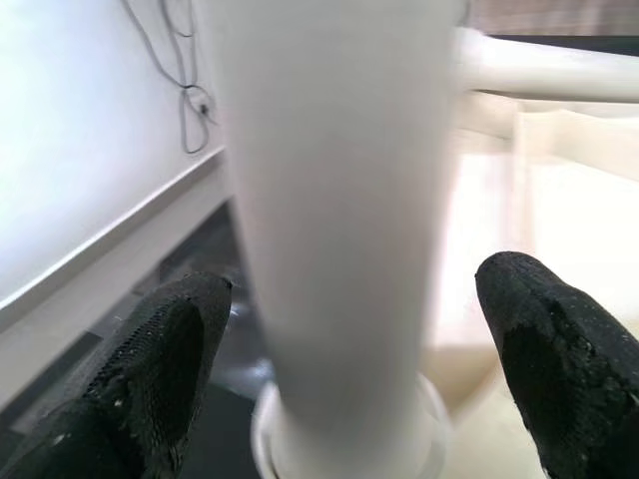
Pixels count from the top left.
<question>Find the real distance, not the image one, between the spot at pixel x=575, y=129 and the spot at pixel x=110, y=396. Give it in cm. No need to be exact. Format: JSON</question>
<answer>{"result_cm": 30}</answer>
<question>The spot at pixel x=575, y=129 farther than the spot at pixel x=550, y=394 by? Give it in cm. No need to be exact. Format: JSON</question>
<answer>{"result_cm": 19}</answer>
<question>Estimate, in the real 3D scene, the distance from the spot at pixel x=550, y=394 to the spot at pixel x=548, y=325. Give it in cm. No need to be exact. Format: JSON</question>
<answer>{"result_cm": 1}</answer>
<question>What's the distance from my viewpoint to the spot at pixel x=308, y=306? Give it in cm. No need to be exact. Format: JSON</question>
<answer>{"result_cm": 8}</answer>
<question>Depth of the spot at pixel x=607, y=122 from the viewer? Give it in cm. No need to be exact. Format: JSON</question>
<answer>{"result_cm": 26}</answer>
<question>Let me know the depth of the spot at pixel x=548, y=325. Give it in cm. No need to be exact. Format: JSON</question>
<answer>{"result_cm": 7}</answer>
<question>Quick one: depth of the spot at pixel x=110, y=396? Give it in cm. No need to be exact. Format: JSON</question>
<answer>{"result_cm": 6}</answer>
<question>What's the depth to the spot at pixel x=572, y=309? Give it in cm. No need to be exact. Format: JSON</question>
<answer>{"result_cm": 7}</answer>
